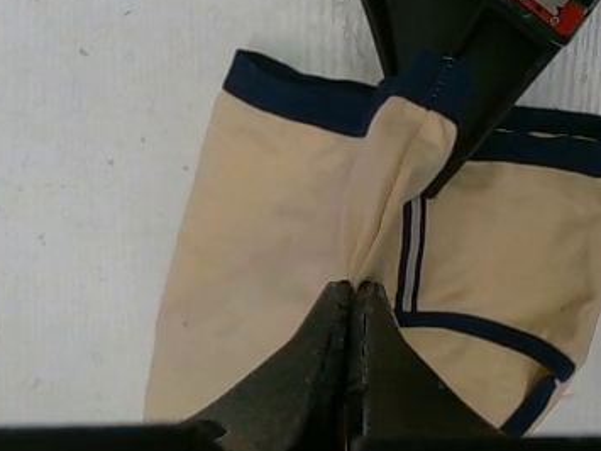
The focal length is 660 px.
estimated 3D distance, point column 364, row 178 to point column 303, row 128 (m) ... 0.097
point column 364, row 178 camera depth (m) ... 0.158
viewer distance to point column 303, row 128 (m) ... 0.251
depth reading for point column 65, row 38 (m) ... 0.268
